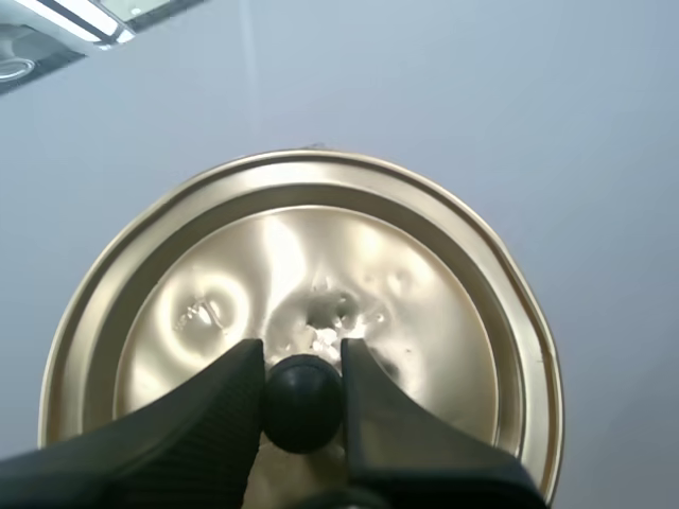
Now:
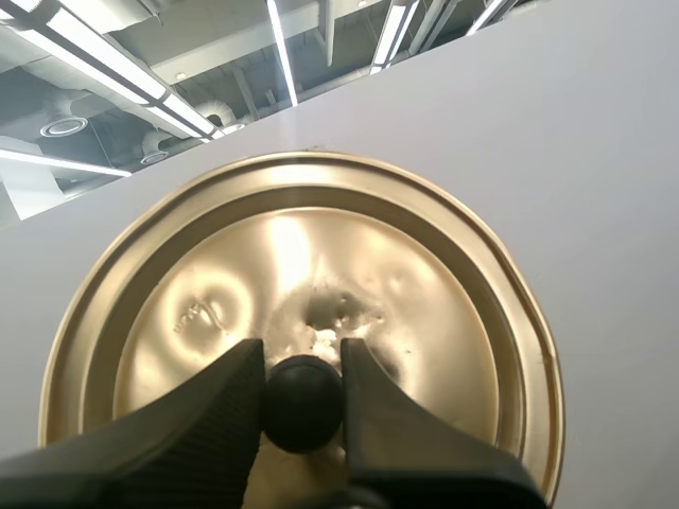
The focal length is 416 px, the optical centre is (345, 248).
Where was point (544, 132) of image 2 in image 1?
[542, 46]
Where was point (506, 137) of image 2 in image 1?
[498, 52]
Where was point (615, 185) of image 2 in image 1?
[622, 106]
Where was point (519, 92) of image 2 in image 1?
[514, 0]
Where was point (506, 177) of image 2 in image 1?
[498, 99]
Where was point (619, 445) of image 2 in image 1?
[618, 396]
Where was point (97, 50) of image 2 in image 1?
out of view
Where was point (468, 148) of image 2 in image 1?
[454, 66]
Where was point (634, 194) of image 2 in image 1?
[643, 117]
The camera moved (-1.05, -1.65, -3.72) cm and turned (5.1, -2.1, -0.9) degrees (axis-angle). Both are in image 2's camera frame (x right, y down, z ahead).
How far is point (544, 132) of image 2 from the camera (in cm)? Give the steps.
Same point in image 1: (542, 46)
Lens distortion: small
With the camera's turn undone = (542, 46) rotated by (-5.1, 2.1, 0.9) degrees = (556, 90)
Shift in y = 90 - 132 = -42 px
Pixels from centre = 90 - 248 = -158 px
Depth = (focal length * move down - pixels from centre * move ahead) / shift = (416 * (-1.65) - (-158) * (-3.72)) / (-42) = (-686.4 - 587.76) / (-42) = -1274.16 / (-42) = 30.3 cm
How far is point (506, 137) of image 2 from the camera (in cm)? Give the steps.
Same point in image 1: (498, 52)
Lens distortion: small
With the camera's turn undone = (498, 52) rotated by (-5.1, 2.1, 0.9) degrees = (512, 96)
Shift in y = 96 - 137 = -41 px
Pixels from centre = 96 - 248 = -152 px
Depth = (focal length * move down - pixels from centre * move ahead) / shift = (416 * (-1.65) - (-152) * (-3.72)) / (-41) = (-686.4 - 565.44) / (-41) = -1251.84 / (-41) = 30.5 cm
